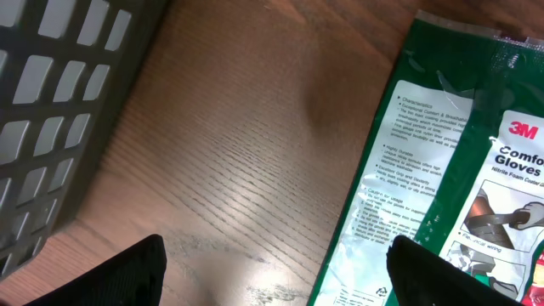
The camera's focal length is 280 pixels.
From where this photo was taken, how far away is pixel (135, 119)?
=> roughly 23.5 cm
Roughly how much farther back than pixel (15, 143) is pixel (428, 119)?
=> roughly 4.5 cm
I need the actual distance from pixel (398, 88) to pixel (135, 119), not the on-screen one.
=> roughly 21.1 cm
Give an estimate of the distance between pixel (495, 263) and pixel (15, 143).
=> roughly 30.0 cm
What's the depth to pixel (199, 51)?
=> roughly 21.7 cm
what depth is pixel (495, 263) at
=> roughly 18.7 cm
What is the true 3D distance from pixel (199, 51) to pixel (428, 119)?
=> roughly 17.7 cm
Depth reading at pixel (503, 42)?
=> roughly 17.7 cm
